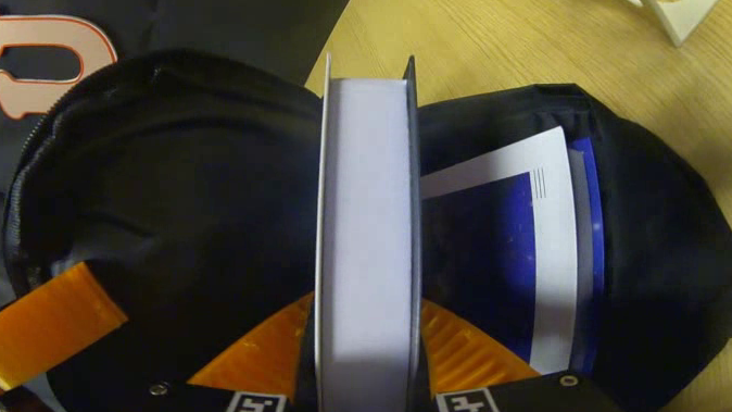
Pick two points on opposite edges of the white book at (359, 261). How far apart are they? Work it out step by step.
Real size ≈ 3.7 cm
Opposite edges: (317, 261), (418, 261)
Apparent size = 418 - 317 = 101 px
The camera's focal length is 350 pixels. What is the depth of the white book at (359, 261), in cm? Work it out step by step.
Distance from the camera = focal length * real size / apparent size = 350 * 3.7 / 101 = 12.8 cm
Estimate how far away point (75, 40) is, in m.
0.40
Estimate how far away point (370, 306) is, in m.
0.11
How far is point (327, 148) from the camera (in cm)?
13.7
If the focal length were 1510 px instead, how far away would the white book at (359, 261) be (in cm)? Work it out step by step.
Distance from the camera = focal length * real size / apparent size = 1510 * 3.7 / 101 = 55.3 cm
